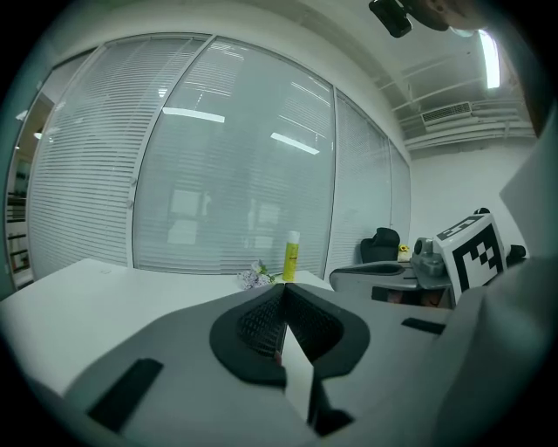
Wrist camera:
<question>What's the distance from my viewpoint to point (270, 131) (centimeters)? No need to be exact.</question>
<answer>62 centimeters</answer>
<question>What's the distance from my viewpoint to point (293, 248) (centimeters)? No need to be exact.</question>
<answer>59 centimeters</answer>
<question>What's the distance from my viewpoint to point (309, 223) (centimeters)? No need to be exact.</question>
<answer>76 centimeters</answer>
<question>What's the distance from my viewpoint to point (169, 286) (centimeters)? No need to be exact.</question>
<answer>36 centimeters</answer>
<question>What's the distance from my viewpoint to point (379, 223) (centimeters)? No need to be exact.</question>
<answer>116 centimeters</answer>
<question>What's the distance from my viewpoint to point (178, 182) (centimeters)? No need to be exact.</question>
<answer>46 centimeters</answer>
